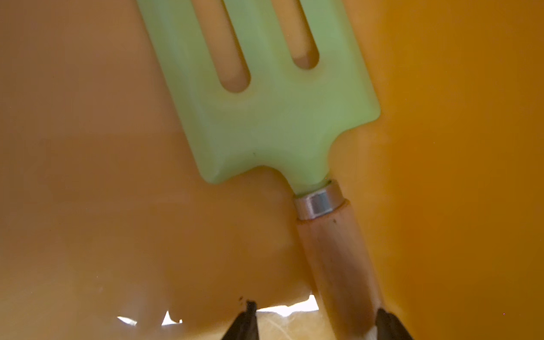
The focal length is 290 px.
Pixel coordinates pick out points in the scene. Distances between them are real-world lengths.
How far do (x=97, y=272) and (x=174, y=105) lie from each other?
0.061 metres

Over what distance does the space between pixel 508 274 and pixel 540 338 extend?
0.048 ft

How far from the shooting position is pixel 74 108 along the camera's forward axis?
0.106m

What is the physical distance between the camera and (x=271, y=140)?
4.03 inches

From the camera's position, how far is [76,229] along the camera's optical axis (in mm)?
110

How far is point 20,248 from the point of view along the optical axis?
10.9 centimetres

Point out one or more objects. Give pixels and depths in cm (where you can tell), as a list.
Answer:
- wooden handle (339, 266): 10.0 cm
- yellow-orange storage box (480, 136)
- hand rake (258, 91): 10.4 cm

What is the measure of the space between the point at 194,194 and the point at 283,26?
0.220ft

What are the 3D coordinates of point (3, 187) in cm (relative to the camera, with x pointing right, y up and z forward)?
(-8.5, -0.5, 10.7)

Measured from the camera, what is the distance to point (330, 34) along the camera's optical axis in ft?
0.342

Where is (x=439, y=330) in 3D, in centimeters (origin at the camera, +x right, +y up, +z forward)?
(6.0, -5.4, 9.6)

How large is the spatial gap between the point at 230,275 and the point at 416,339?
0.258 feet

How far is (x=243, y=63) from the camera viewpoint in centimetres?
10.8

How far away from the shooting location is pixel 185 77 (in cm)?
10.4

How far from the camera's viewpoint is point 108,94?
10.6 centimetres
